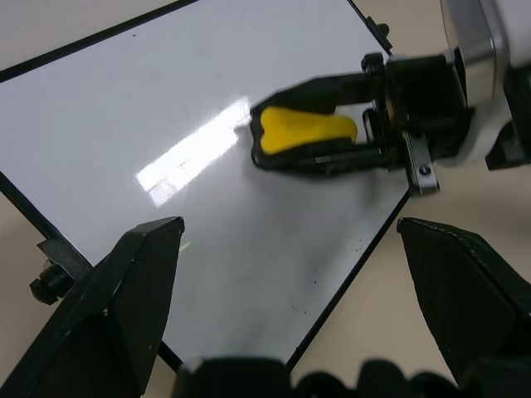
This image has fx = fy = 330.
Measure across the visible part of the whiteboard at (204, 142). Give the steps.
Real size ≈ 20.1 cm
Edges: (153, 19), (292, 352)
Size in pixels = √((292 − 153)² + (352 − 19)²) = 361 px
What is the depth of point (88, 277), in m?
0.065
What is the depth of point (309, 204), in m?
0.199
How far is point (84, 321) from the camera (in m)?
0.057
